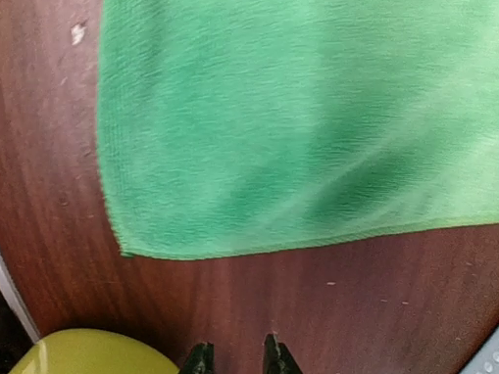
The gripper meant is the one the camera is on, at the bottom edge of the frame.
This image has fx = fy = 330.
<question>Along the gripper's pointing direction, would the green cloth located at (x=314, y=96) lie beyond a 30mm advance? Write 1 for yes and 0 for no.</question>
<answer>1</answer>
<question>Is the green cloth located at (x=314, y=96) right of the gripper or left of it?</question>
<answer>Right</answer>
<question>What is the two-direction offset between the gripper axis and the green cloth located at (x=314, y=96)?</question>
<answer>27mm right, then 68mm up</answer>
